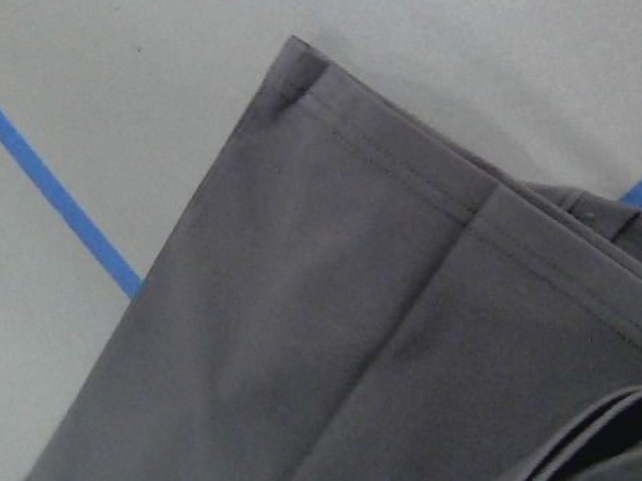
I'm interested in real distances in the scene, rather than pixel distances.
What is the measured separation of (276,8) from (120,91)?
0.260 ft

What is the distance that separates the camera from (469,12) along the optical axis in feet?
0.825

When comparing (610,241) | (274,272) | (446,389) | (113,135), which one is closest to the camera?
(610,241)

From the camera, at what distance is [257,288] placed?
28.2 centimetres

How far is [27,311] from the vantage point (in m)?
0.322

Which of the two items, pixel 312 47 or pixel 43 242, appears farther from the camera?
pixel 43 242

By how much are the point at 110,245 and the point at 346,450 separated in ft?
0.446

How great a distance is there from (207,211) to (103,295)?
6.3 cm

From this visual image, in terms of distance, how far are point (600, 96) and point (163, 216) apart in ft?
0.601

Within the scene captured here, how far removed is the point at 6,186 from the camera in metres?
0.324

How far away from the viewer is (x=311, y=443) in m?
0.275

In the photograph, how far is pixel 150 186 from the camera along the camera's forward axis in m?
0.299

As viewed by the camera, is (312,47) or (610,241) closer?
(610,241)

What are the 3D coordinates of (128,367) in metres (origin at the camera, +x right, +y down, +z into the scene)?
(-0.084, 0.056, 0.305)

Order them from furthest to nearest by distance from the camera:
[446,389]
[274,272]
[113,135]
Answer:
[113,135] > [274,272] > [446,389]

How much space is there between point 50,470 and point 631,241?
0.881ft

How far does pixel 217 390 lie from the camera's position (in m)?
0.288

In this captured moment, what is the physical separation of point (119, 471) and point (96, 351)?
0.177 ft

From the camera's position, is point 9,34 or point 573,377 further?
point 9,34

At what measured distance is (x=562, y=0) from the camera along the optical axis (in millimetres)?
241

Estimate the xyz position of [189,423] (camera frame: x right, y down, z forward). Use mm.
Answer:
(-56, 78, 296)

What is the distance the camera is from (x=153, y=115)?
0.976ft

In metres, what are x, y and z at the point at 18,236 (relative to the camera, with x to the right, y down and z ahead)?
(-0.138, -0.002, 0.323)
